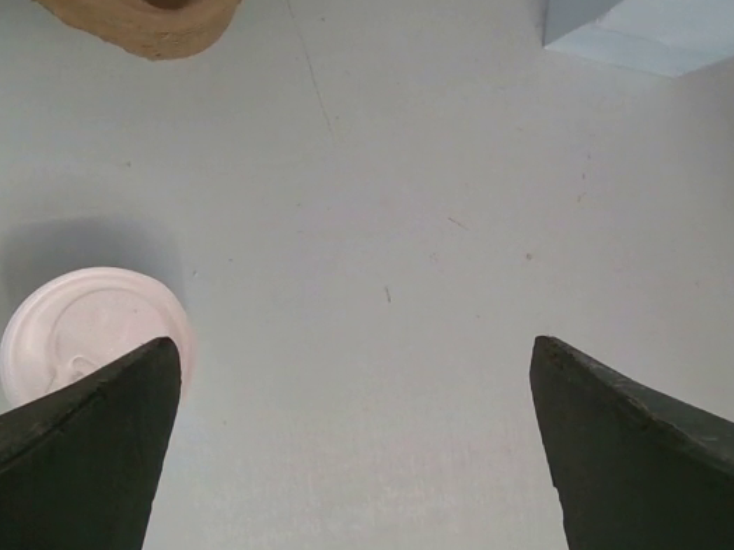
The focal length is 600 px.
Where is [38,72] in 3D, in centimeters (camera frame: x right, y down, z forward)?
(-18.2, -11.3, 33.0)

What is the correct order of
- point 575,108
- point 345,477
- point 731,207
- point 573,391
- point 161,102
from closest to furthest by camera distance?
point 573,391 < point 161,102 < point 345,477 < point 575,108 < point 731,207

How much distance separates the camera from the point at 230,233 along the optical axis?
361mm

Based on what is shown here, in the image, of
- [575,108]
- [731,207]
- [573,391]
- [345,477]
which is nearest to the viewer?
[573,391]

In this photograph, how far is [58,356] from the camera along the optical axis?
308mm

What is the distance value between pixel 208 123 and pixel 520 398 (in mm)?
273

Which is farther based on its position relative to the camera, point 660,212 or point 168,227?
point 660,212

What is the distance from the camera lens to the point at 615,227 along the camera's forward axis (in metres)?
0.43

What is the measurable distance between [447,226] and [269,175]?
12.0cm

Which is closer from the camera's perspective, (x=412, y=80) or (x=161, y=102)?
(x=161, y=102)

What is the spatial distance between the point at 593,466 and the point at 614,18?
1.098ft

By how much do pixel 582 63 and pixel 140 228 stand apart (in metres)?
0.32

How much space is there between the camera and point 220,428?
14.23 inches

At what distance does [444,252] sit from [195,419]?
189mm

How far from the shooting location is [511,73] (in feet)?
1.34

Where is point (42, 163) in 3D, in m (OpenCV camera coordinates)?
(-0.181, -0.062, 0.331)

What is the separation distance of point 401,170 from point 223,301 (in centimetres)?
14.0

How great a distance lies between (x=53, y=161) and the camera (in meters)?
0.33

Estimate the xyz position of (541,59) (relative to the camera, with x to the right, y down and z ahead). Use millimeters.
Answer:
(120, -149, 416)

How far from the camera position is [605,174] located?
16.99 inches

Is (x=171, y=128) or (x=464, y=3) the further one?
(x=464, y=3)

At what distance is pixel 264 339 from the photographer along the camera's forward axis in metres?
0.37

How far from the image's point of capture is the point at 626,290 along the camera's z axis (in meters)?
0.44
